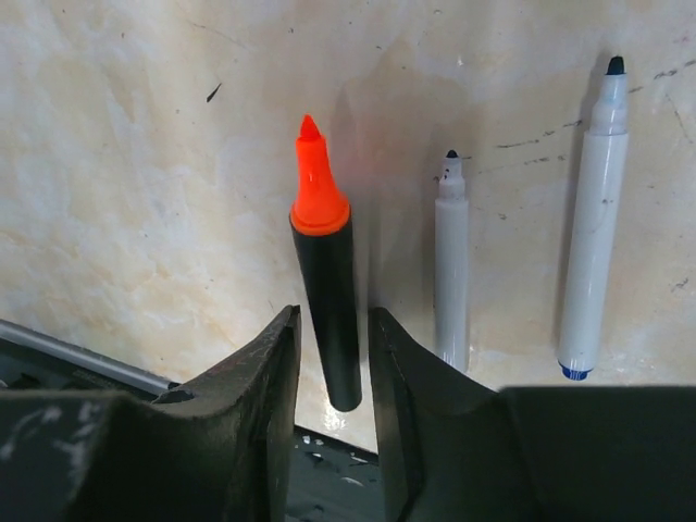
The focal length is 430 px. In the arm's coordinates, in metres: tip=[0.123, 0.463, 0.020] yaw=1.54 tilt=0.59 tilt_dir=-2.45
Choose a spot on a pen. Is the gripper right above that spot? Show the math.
Pen: pixel (605, 144)
Going straight down, the gripper lands at: (337, 322)
Gap right in the image ≈ 0.067 m
Gap up in the image ≈ 0.066 m
Image right, in the arm's axes = (cos(yaw), sin(yaw)) = (cos(1.54), sin(1.54)) = (0.031, 1.000)
Image up, in the arm's axes = (-sin(yaw), cos(yaw)) = (-1.000, 0.031)
Move = gap right * image right + gap up * image up = 0.067 * (0.031, 1.000) + 0.066 * (-1.000, 0.031) = (-0.064, 0.069) m
Goal = tip + move = (0.123, 0.463) + (-0.064, 0.069) = (0.059, 0.532) m
Distance to move = sqrt((-0.064)^2 + 0.069^2) = 0.094 m
Lined up (within 0.02 m)? 0.094 >= 0.02, so no
